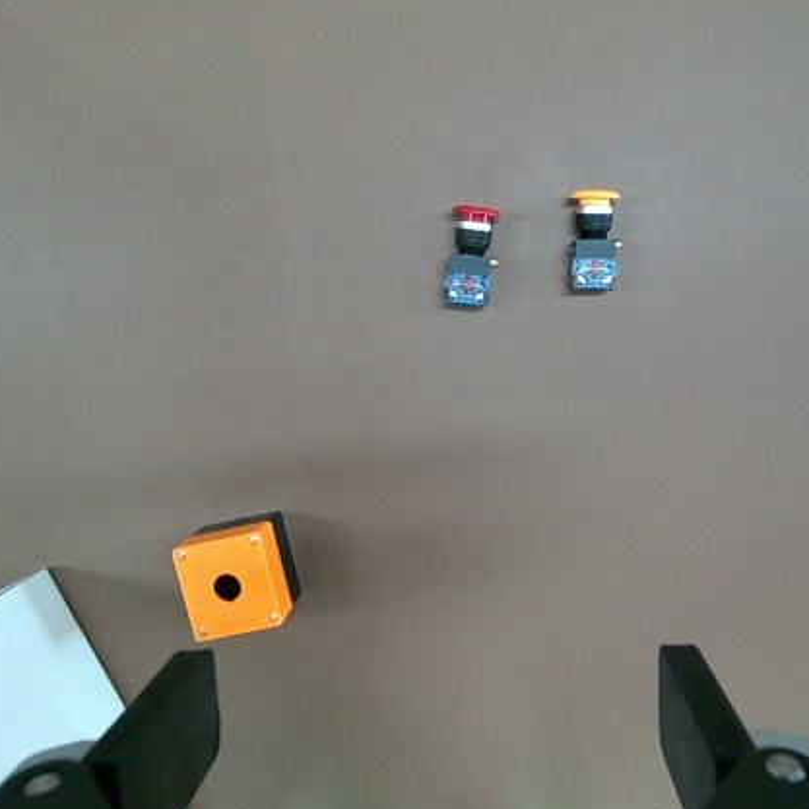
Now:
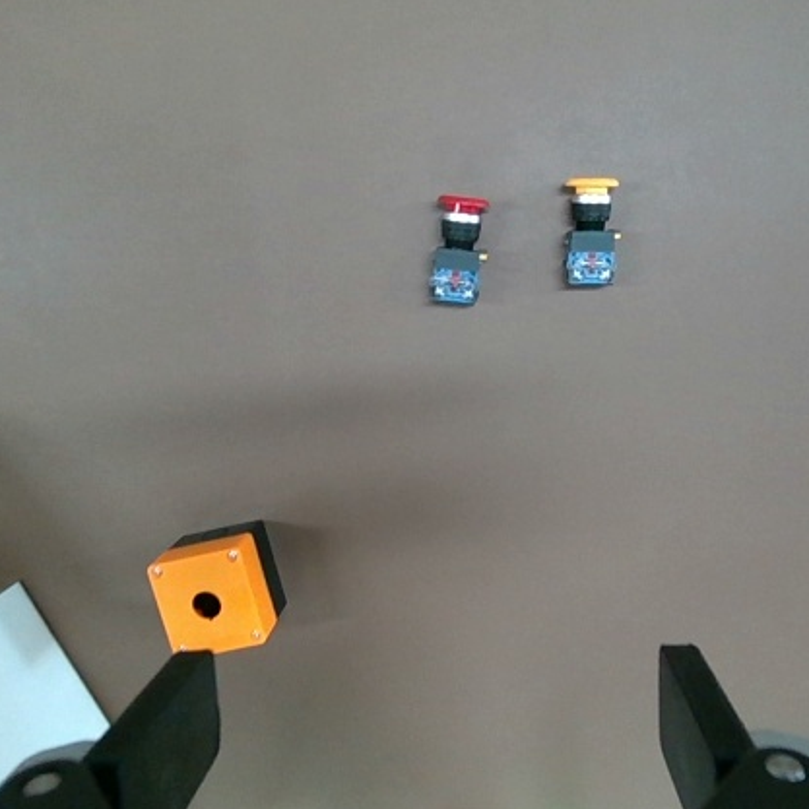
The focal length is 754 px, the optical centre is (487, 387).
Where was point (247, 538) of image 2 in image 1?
[267, 525]
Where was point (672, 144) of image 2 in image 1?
[668, 161]
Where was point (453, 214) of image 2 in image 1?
[466, 222]
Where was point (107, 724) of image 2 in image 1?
[118, 714]
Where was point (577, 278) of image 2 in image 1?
[580, 283]
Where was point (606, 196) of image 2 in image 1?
[608, 207]
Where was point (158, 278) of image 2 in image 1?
[190, 280]
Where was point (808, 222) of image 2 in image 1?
[795, 234]
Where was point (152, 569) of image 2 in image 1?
[176, 552]
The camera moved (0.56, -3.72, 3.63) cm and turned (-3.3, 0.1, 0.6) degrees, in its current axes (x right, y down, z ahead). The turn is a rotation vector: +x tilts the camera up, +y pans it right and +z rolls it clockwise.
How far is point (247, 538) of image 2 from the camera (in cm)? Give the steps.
In image 1: (267, 525)
Lens distortion: small
Corrected for the turn = (267, 525) rotated by (3.3, -0.1, -0.6) degrees = (269, 483)
Disparity in y = 483 − 538 = -55 px
Pixels from centre = 483 − 387 = 96 px
Depth = (focal length × move down − pixels from centre × move ahead) ÷ disparity = (754 × (-3.72) − 96 × 3.63) ÷ (-55) = (-2804.88 − 348.48) ÷ (-55) = -3153.36 ÷ (-55) = 57.3 cm
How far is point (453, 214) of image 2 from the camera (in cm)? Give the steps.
In image 1: (466, 222)
Lens distortion: small
Corrected for the turn = (466, 222) rotated by (3.3, -0.1, -0.6) degrees = (462, 176)
Disparity in y = 176 − 214 = -38 px
Pixels from centre = 176 − 387 = -211 px
Depth = (focal length × move down − pixels from centre × move ahead) ÷ disparity = (754 × (-3.72) − (-211) × 3.63) ÷ (-38) = (-2804.88 − (-765.93)) ÷ (-38) = -2038.95 ÷ (-38) = 53.7 cm
